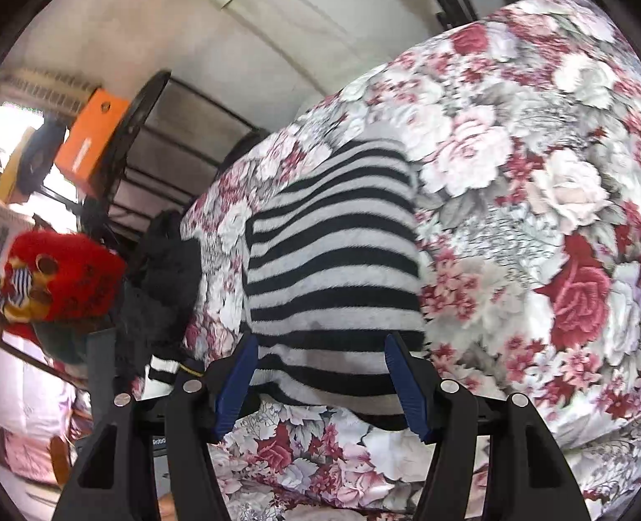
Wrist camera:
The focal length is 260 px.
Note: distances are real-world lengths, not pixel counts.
Q: what is distance between pixel <286, 352> and pixel <315, 141>
No need to be exact. Use a full sentence.
A: The 3D distance between pixel <286, 352> and pixel <315, 141> comes to 286 millimetres.
Q: Quick one: depth of pixel <286, 352>? No need to be exact. Use a full sentence.
A: Along the camera's viewing axis, pixel <286, 352> is 208 millimetres out.
Q: Quick one: depth of pixel <417, 423>? No need to be exact. Use a full sentence.
A: In camera coordinates, pixel <417, 423> has a depth of 65 millimetres.
Q: pixel <173, 120> further from lens than pixel <414, 149>
Answer yes or no.
A: Yes
Q: How far away from the viewer does pixel <315, 141> sit? No need to be exact. Use a full sentence.
A: Pixel <315, 141> lies at roughly 343 millimetres from the camera.
